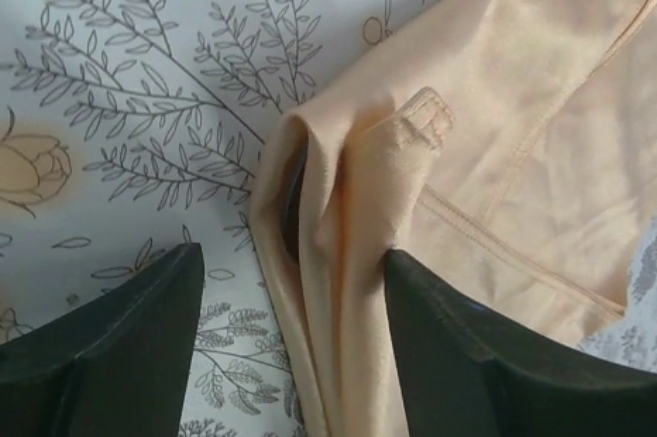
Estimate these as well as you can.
Project the fingertip-to-gathered napkin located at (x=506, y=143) vector onto the approach axis: how long is it? Reply in plain English.
Answer: 3.1 inches ahead.
L/R offset to the gathered napkin from the tips? Reply in plain English.
Answer: Around 3.4 inches right.
